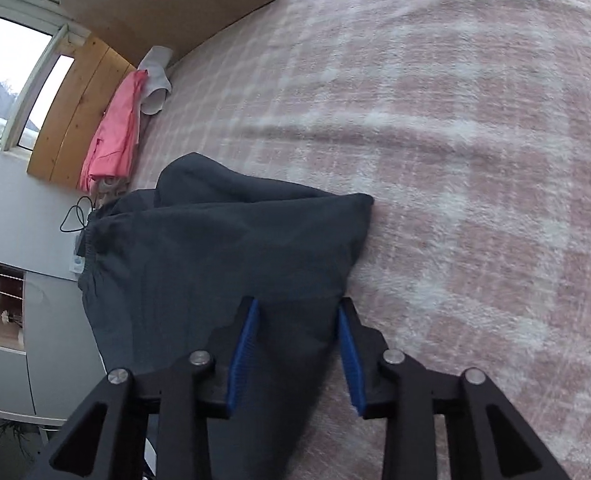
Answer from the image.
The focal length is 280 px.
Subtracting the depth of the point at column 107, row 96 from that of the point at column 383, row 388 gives -20 inches.
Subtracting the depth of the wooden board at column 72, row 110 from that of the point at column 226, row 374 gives -18 inches.
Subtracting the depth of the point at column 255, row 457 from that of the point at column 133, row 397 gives -2 inches.
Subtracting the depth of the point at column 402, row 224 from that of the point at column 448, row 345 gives -1 inch.
